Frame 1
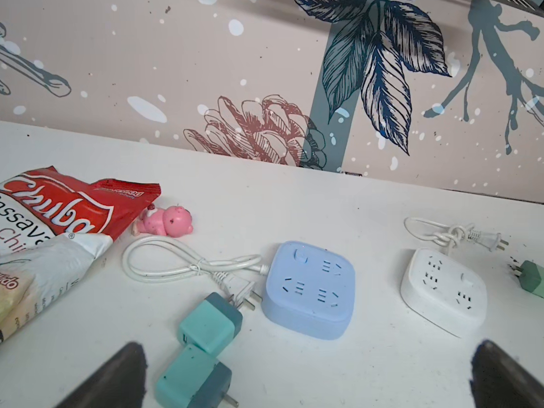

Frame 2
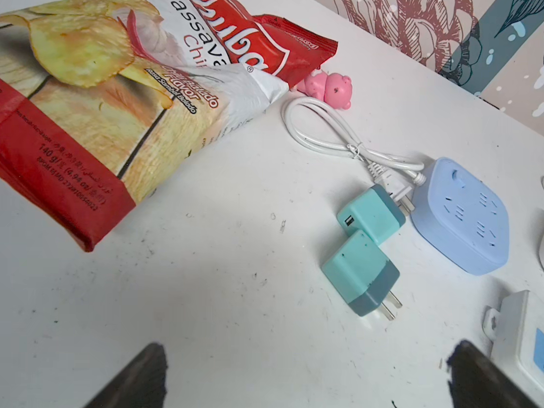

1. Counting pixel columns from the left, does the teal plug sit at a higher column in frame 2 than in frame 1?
yes
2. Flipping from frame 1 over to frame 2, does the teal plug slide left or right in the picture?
right
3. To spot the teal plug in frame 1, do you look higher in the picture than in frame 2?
no
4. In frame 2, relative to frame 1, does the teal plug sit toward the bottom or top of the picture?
top
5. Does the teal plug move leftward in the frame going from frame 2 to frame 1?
yes
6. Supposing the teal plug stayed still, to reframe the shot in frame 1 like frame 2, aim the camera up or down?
down
